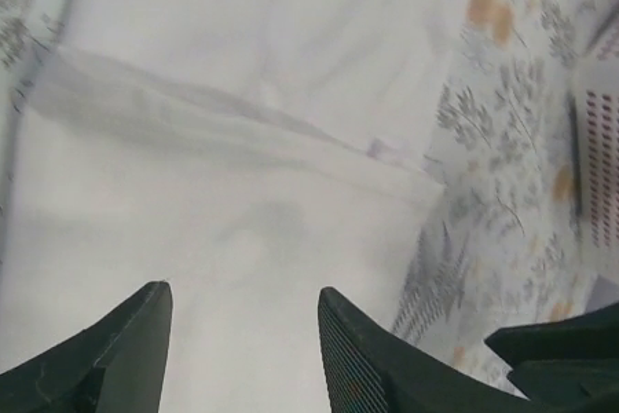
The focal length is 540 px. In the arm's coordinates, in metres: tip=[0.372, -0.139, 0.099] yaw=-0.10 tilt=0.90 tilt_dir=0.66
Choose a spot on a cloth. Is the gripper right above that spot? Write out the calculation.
Cloth: pixel (308, 6)
Spot straight below the gripper: (93, 227)
Offset right in the image ~ 0.114 m
Offset up in the image ~ 0.086 m
Image right, in the arm's axes = (cos(yaw), sin(yaw)) = (cos(-0.10), sin(-0.10)) = (0.995, -0.100)
Image up, in the arm's axes = (-sin(yaw), cos(yaw)) = (0.100, 0.995)
Move = offset right * image right + offset up * image up = 0.114 * (0.995, -0.100) + 0.086 * (0.100, 0.995) = (0.122, 0.074) m
Target = tip + move = (0.372, -0.139) + (0.122, 0.074) = (0.494, -0.065) m
Length of the move = sqrt(0.122**2 + 0.074**2) = 0.143 m
Lined up (within 0.02 m)? 0.143 >= 0.02, so no
